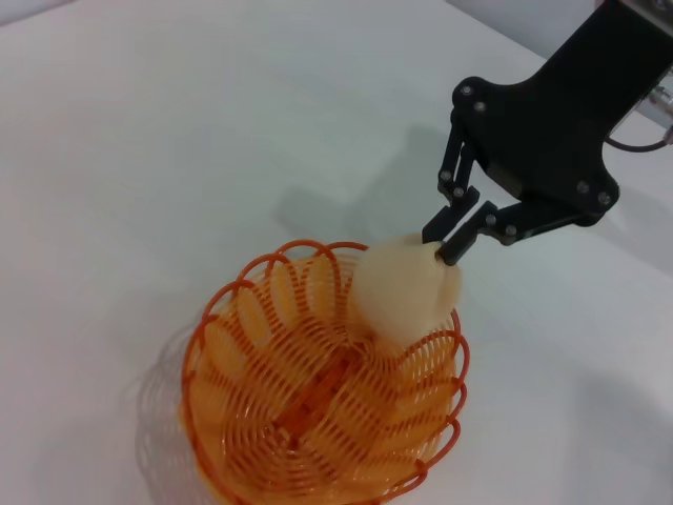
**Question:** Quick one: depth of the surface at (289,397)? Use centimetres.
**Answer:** I'd estimate 33.7 centimetres.

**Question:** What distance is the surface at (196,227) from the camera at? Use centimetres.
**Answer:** Depth: 41.1 centimetres.

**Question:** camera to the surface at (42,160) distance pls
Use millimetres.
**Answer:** 404 millimetres or so.

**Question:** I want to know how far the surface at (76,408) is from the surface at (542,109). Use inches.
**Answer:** Around 9.9 inches.

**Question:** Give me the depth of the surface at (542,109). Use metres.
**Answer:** It's about 0.280 metres away.

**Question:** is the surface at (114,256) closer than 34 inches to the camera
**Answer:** Yep.

